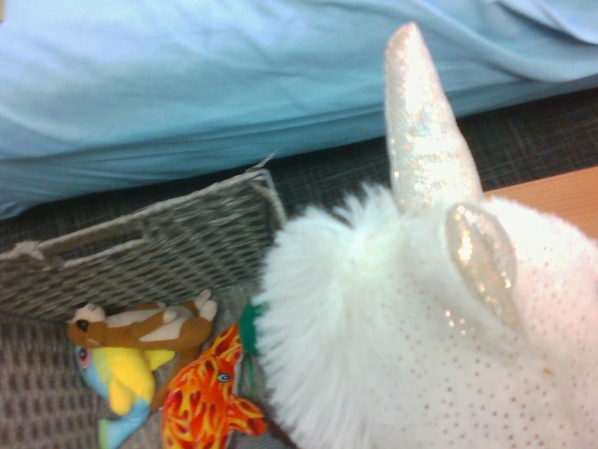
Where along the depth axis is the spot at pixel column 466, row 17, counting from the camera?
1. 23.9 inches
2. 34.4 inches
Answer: 1
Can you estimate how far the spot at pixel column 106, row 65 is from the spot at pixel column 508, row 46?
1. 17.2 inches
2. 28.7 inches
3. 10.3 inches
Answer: 1
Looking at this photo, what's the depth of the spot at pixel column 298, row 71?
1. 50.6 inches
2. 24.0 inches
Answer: 2
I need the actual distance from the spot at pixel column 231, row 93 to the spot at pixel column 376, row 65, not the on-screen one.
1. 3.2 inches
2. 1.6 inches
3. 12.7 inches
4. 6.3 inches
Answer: 4
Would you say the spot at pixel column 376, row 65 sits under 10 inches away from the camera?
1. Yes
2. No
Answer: 2
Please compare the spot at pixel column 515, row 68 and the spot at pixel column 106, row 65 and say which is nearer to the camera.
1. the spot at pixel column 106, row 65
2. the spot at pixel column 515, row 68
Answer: 1
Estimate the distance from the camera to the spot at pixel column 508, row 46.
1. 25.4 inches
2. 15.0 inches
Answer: 1
